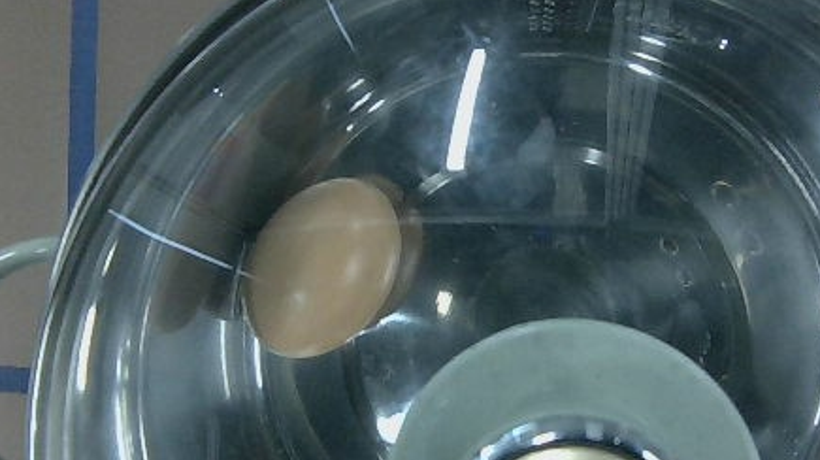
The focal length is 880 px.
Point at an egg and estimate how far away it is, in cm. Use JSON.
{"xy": [325, 264], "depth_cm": 25.8}
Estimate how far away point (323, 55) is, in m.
0.221
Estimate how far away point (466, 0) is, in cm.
22.1
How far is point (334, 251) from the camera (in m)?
0.258
